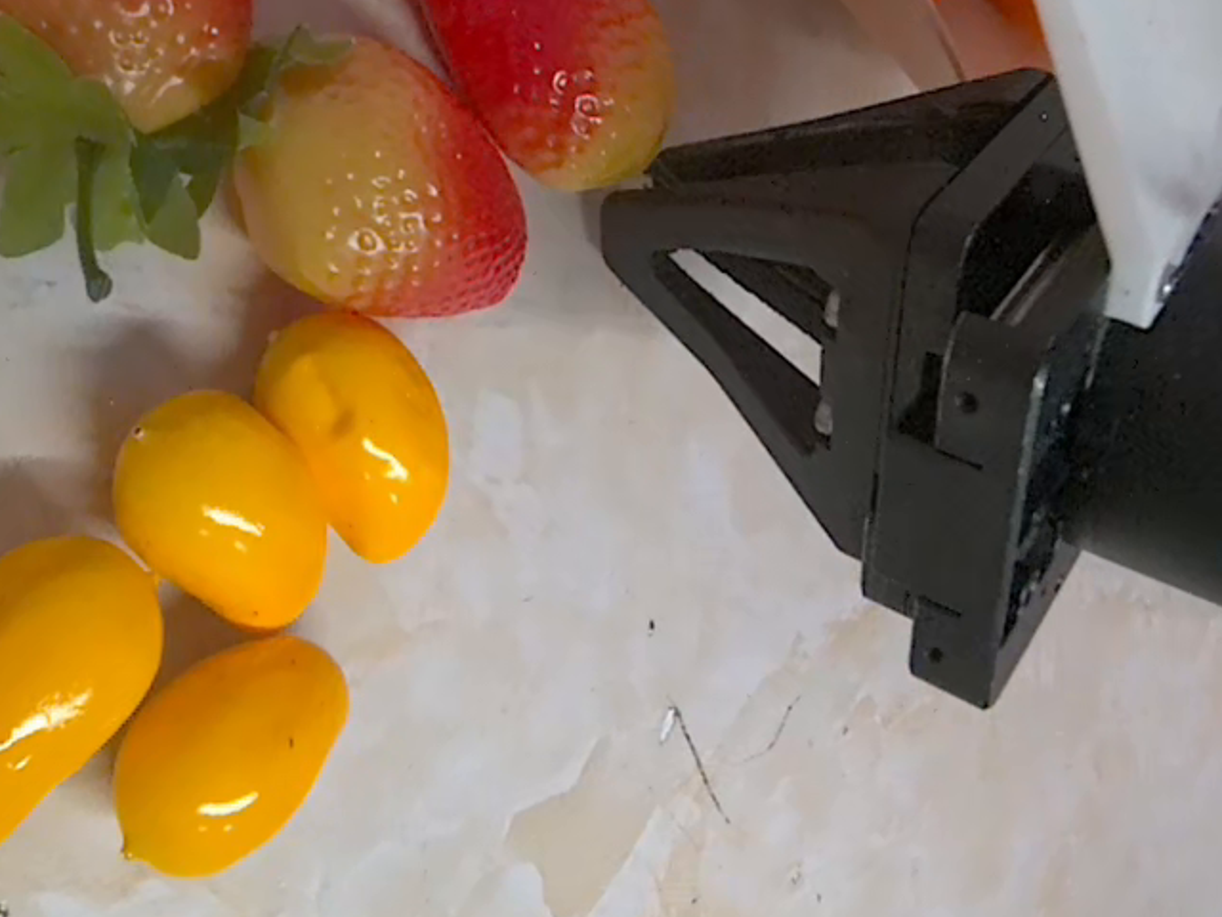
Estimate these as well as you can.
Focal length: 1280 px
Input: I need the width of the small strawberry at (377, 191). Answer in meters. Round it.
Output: 0.04 m
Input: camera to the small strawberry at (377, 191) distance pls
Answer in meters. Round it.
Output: 0.19 m
